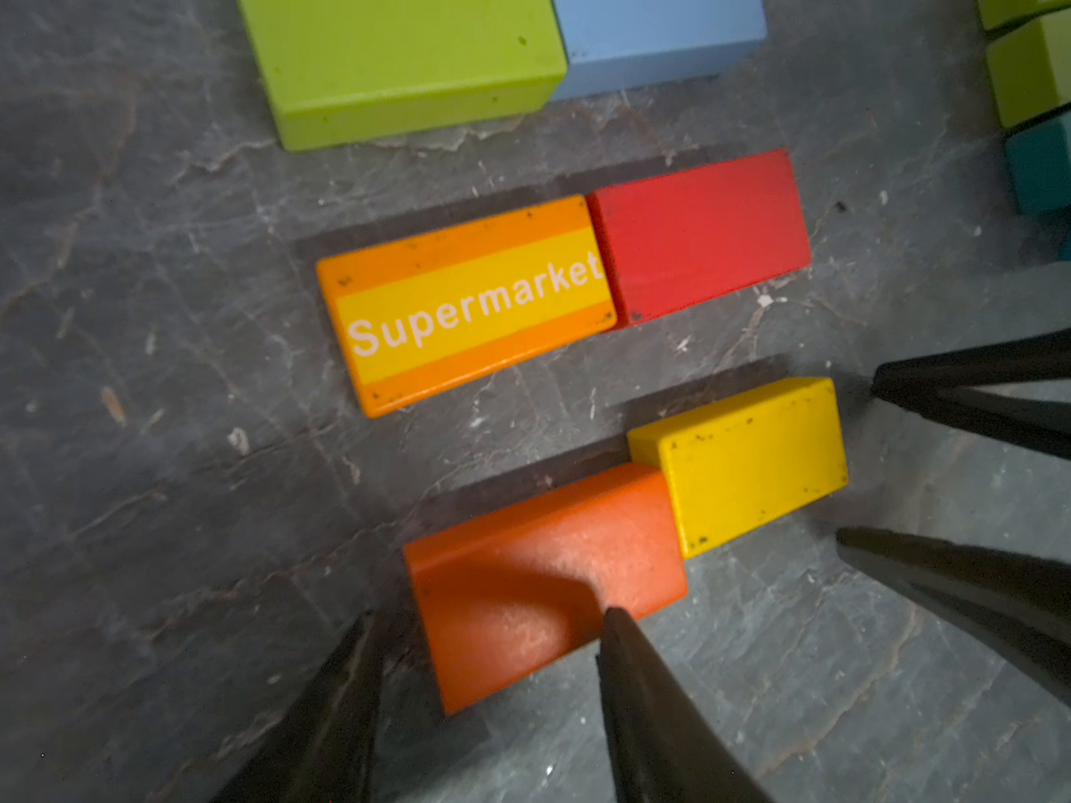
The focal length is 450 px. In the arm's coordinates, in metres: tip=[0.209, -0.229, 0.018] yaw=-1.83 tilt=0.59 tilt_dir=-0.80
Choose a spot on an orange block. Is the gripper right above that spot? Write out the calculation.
Orange block: at (541, 583)
Going straight down, the gripper lands at: (488, 642)
Error right in the picture ~ 0.010 m
Error up in the picture ~ 0.012 m
Picture right, in the arm's axes = (cos(yaw), sin(yaw)) = (cos(-1.83), sin(-1.83)) = (-0.256, -0.967)
Picture up, in the arm's axes = (-sin(yaw), cos(yaw)) = (0.967, -0.256)
Move = error right * picture right + error up * picture up = 0.010 * (-0.256, -0.967) + 0.012 * (0.967, -0.256) = (0.009, -0.013) m
New position = tip + move = (0.209, -0.229) + (0.009, -0.013) = (0.218, -0.242) m
Length of the move = sqrt(0.009**2 + (-0.013)**2) = 0.016 m
Lined up (within 0.02 m)? 0.016 < 0.02, so yes
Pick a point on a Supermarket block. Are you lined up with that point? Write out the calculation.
Supermarket block: at (464, 304)
Going straight down, the gripper lands at: (488, 642)
Error right in the picture ~ -0.007 m
Error up in the picture ~ 0.065 m
Picture right, in the arm's axes = (cos(yaw), sin(yaw)) = (cos(-1.83), sin(-1.83)) = (-0.256, -0.967)
Picture up, in the arm's axes = (-sin(yaw), cos(yaw)) = (0.967, -0.256)
Move = error right * picture right + error up * picture up = -0.007 * (-0.256, -0.967) + 0.065 * (0.967, -0.256) = (0.065, -0.010) m
New position = tip + move = (0.209, -0.229) + (0.065, -0.010) = (0.274, -0.239) m
Length of the move = sqrt(0.065**2 + (-0.010)**2) = 0.066 m
Lined up (within 0.02 m)? 0.066 >= 0.02, so no
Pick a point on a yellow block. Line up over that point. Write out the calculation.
Yellow block: at (742, 466)
Going straight down, the gripper lands at: (488, 642)
Error right in the picture ~ 0.065 m
Error up in the picture ~ 0.032 m
Picture right, in the arm's axes = (cos(yaw), sin(yaw)) = (cos(-1.83), sin(-1.83)) = (-0.256, -0.967)
Picture up, in the arm's axes = (-sin(yaw), cos(yaw)) = (0.967, -0.256)
Move = error right * picture right + error up * picture up = 0.065 * (-0.256, -0.967) + 0.032 * (0.967, -0.256) = (0.014, -0.071) m
New position = tip + move = (0.209, -0.229) + (0.014, -0.071) = (0.223, -0.300) m
Length of the move = sqrt(0.014**2 + (-0.071)**2) = 0.072 m
Lined up already (within 0.02 m)? 0.072 >= 0.02, so no
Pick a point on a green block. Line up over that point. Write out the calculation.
Green block: at (402, 63)
Going straight down, the gripper lands at: (488, 642)
Error right in the picture ~ -0.019 m
Error up in the picture ~ 0.107 m
Picture right, in the arm's axes = (cos(yaw), sin(yaw)) = (cos(-1.83), sin(-1.83)) = (-0.256, -0.967)
Picture up, in the arm's axes = (-sin(yaw), cos(yaw)) = (0.967, -0.256)
Move = error right * picture right + error up * picture up = -0.019 * (-0.256, -0.967) + 0.107 * (0.967, -0.256) = (0.108, -0.009) m
New position = tip + move = (0.209, -0.229) + (0.108, -0.009) = (0.317, -0.238) m
Length of the move = sqrt(0.108**2 + (-0.009)**2) = 0.108 m
Lined up already (within 0.02 m)? 0.108 >= 0.02, so no
